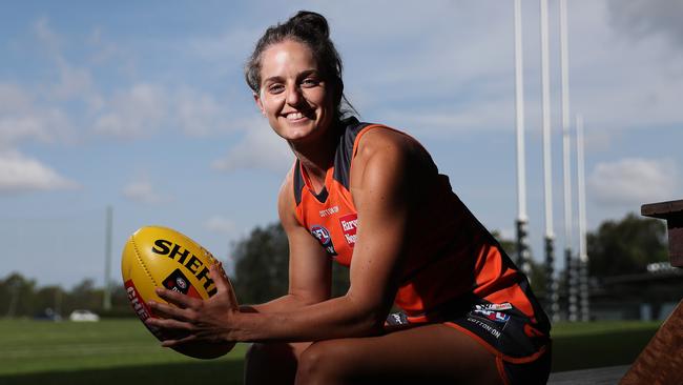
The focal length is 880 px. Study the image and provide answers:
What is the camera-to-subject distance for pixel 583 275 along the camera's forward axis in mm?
27578

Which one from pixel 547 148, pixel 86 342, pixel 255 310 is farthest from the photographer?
pixel 547 148

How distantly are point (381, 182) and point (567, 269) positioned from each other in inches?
1021

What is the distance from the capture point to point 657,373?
1869 millimetres

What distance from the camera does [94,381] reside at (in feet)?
24.0

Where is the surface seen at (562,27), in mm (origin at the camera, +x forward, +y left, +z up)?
(23750, -5994, 4457)

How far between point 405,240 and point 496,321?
29 centimetres

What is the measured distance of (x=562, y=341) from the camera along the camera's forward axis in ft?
37.6

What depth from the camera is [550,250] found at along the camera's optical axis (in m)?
24.6

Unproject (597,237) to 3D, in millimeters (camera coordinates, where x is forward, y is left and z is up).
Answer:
(56625, -16532, -2886)

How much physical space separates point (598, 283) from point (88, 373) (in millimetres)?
39514

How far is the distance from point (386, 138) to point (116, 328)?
76.1 feet

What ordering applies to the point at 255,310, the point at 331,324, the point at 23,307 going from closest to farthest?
the point at 331,324 → the point at 255,310 → the point at 23,307

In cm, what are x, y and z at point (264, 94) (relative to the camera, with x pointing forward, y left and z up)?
(210, 19, 24)

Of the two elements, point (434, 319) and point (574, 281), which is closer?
point (434, 319)

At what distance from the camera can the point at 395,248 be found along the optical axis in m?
1.86

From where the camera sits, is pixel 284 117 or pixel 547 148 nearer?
pixel 284 117

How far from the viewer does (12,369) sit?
30.2ft

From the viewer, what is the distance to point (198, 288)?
2113 mm

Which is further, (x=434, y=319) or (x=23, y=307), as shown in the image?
(x=23, y=307)

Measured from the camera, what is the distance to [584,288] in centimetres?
2723

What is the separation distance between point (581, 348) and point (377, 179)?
28.1ft

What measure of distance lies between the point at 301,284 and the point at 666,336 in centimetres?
95
